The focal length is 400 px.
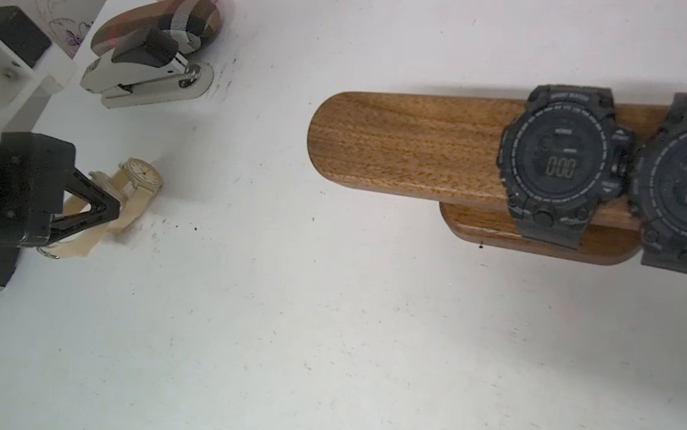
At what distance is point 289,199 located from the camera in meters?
0.350

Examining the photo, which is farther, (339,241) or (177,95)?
(177,95)

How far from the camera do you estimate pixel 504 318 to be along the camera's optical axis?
22.7cm

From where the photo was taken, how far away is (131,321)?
38.5cm

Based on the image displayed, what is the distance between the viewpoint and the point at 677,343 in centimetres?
17.6

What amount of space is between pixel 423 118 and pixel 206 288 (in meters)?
0.239

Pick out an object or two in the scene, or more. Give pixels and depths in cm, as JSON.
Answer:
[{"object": "brown-topped stapler", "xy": [153, 55], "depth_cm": 43.1}, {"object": "cream watch", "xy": [138, 177], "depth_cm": 41.6}, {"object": "stand", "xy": [413, 147], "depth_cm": 20.3}]

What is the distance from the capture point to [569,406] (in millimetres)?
192

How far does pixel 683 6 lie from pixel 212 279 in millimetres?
403

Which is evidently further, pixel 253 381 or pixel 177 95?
pixel 177 95

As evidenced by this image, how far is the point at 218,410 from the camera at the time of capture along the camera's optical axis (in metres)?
0.307

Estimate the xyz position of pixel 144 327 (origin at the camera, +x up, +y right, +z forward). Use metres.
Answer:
(-0.090, -0.161, 0.375)

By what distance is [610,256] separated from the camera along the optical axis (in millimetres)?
198

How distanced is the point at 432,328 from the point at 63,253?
12.84 inches

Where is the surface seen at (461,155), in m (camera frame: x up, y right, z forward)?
(0.027, 0.058, 0.188)

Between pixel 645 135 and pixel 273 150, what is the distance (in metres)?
0.299

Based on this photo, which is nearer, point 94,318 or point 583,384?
point 583,384

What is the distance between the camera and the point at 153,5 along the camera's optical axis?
0.501m
